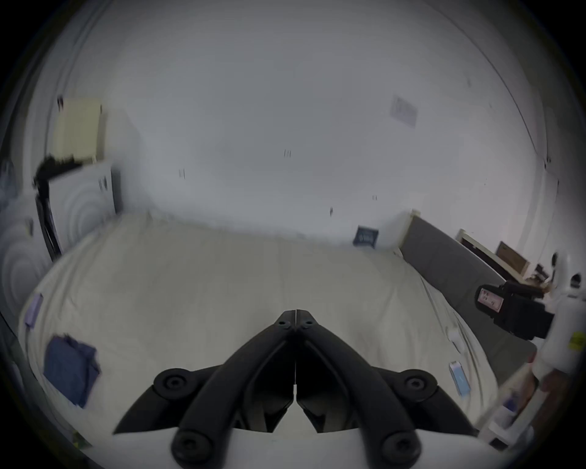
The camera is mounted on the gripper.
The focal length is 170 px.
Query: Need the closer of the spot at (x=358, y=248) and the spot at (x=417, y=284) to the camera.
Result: It's the spot at (x=417, y=284).
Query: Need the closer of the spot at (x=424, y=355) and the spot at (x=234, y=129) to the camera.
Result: It's the spot at (x=424, y=355).
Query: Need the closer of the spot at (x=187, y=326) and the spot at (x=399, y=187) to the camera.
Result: It's the spot at (x=187, y=326).
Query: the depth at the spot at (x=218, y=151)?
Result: Depth: 87.5 centimeters.
